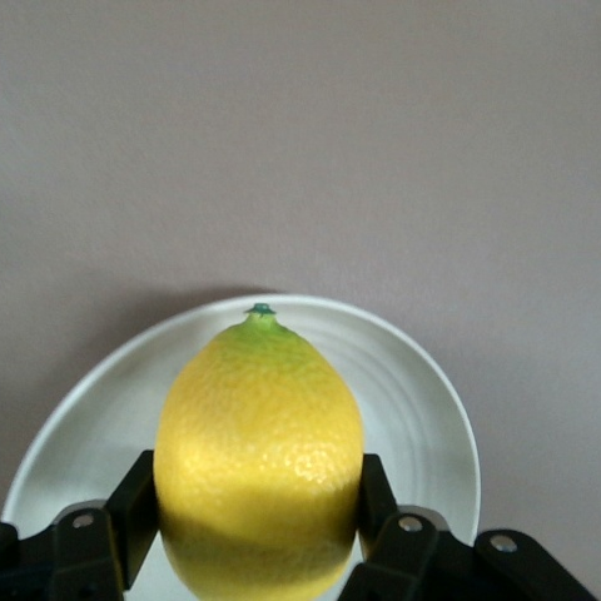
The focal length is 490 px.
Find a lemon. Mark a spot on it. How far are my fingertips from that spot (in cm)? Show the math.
Where the fingertips would meet: at (260, 489), depth ≈ 16.4 cm
Lemon: at (259, 438), depth ≈ 11.5 cm
Forward = object depth - fingertip depth = 11.5 - 16.4 = -4.9 cm
Right of the fingertips ≈ 0.3 cm
Down from the fingertips ≈ -3.1 cm
Straight-line distance = √(forward² + right² + down²) = √((-4.9)² + 0.3² + (-3.1)²) = 5.8 cm
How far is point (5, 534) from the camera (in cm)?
10.7
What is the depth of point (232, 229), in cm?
19.9
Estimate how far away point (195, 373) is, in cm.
13.0
